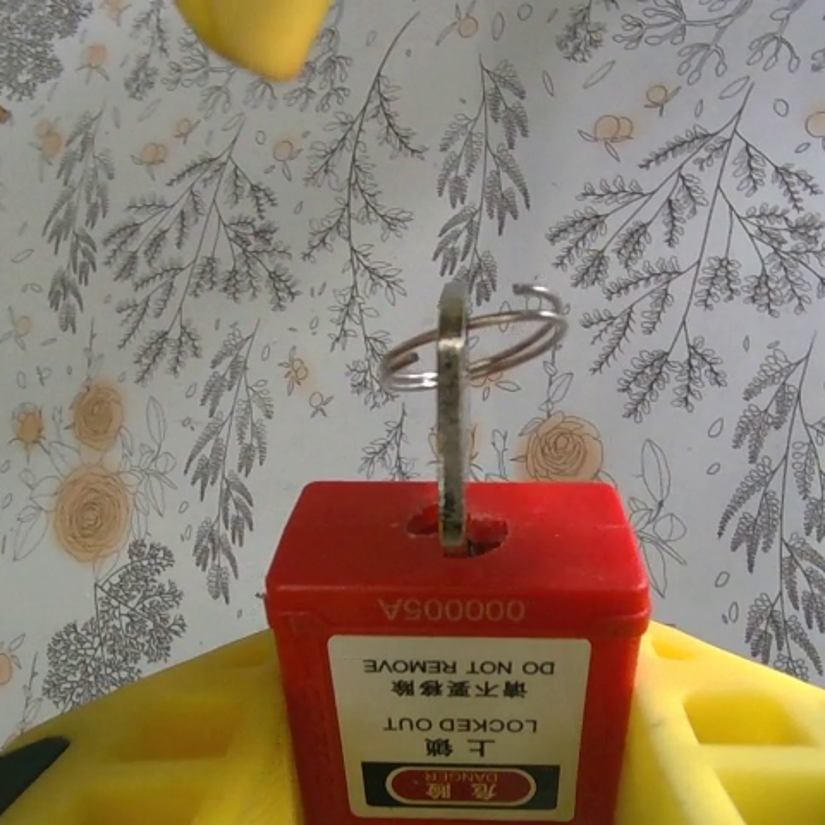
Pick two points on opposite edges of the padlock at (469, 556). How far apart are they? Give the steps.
True span ≈ 3.7 cm
Endpoints: (275, 556), (640, 556)
Span in pixels = 640 − 275 = 365 px
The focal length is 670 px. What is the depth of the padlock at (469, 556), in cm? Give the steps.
Depth = focal length × true span ÷ span in pixels = 670 × 3.7 ÷ 365 = 6.8 cm
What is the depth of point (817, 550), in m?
0.20
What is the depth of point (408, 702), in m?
0.07
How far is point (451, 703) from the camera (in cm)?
7.0
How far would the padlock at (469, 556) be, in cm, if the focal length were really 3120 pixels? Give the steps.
Depth = focal length × true span ÷ span in pixels = 3120 × 3.7 ÷ 365 = 31.6 cm
